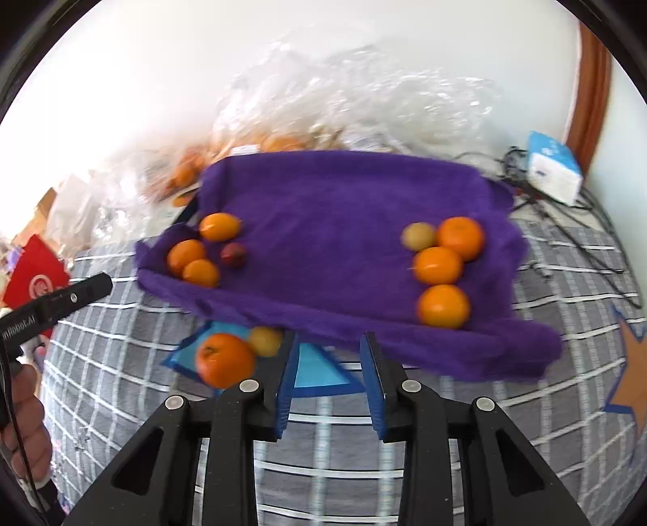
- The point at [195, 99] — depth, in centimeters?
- 32.1cm.
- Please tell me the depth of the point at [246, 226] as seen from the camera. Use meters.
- 0.256m.
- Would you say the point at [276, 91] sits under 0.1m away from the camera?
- No.
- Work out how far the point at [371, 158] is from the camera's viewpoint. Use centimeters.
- 26.1cm.
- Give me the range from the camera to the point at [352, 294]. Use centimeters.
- 19.4cm.
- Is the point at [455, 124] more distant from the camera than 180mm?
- Yes.
